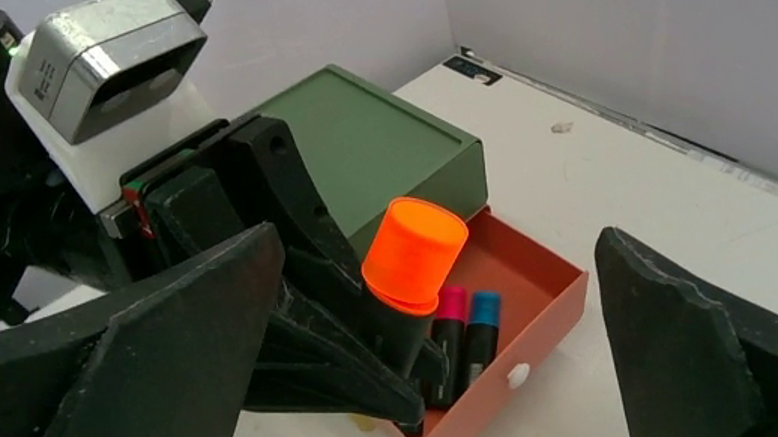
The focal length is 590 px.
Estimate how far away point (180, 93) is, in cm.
21.5
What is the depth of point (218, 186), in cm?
19.9
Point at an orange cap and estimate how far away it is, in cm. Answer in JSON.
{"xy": [419, 241], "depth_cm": 17.6}
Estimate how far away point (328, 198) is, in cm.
43.6
